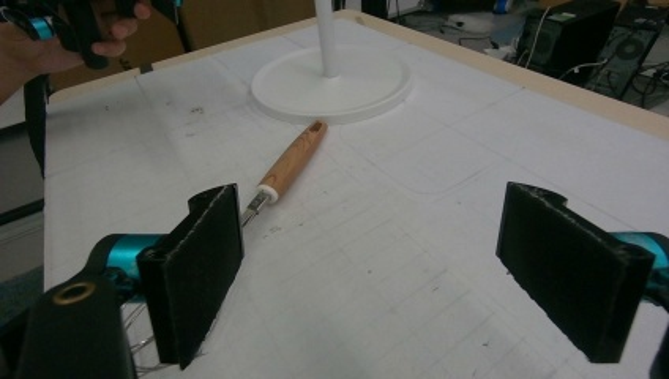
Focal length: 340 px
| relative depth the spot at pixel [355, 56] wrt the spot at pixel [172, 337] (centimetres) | 41.7 |
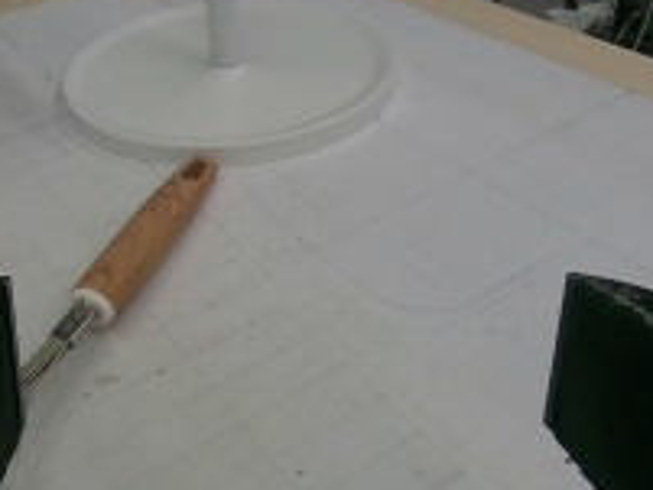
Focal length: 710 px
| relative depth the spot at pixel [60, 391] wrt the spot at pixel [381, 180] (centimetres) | -11.5 |
